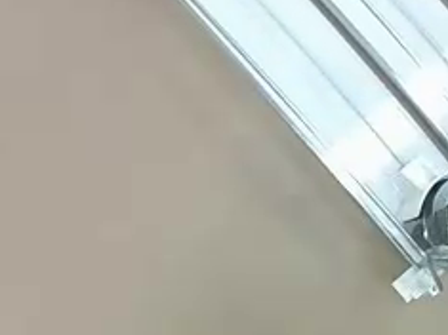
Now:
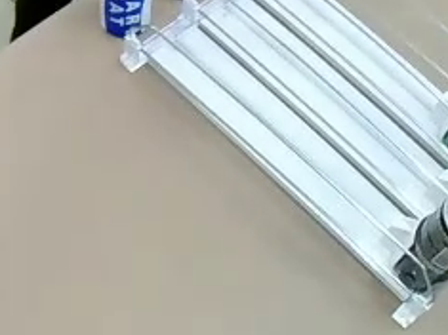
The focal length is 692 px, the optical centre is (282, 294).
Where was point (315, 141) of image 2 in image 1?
[317, 26]
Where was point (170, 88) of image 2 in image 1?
out of view
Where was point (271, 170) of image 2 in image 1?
[248, 68]
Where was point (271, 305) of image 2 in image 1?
[228, 259]
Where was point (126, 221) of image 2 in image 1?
[50, 139]
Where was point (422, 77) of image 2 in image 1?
out of view
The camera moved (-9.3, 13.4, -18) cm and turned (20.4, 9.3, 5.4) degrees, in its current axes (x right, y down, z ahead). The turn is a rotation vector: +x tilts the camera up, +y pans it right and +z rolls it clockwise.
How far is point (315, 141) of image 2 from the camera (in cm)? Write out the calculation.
Same point in image 1: (317, 26)
Lens distortion: too large to triangulate
Depth ≈ 65.7 cm
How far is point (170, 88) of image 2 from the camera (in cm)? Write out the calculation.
Same point in image 1: out of view, so can't triangulate
Depth ≈ 64.9 cm
